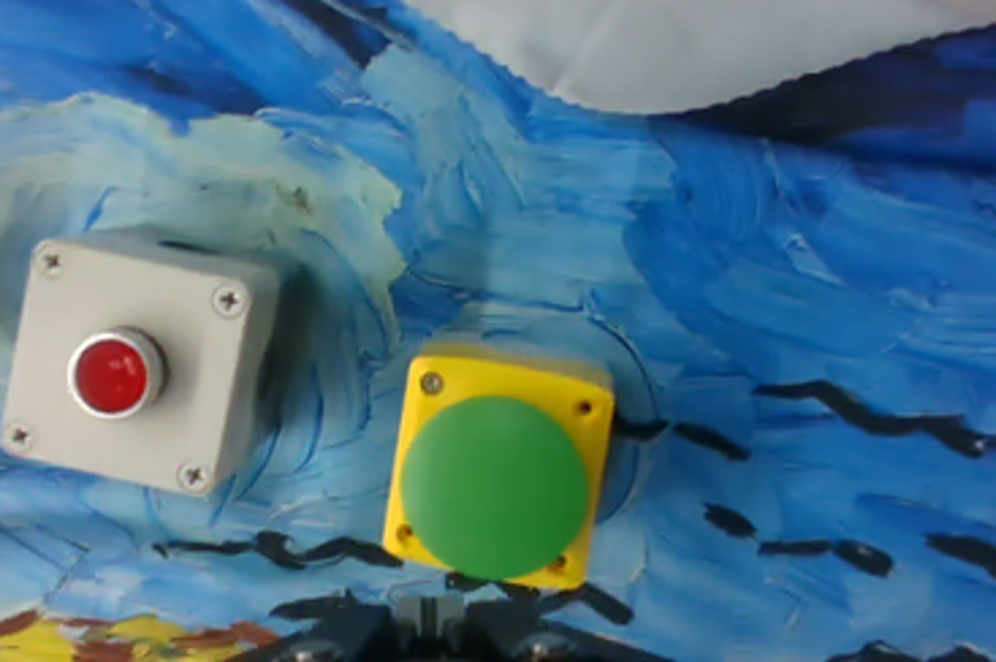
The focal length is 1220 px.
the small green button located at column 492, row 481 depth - 38.6 cm
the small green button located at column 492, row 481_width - 5.7 cm
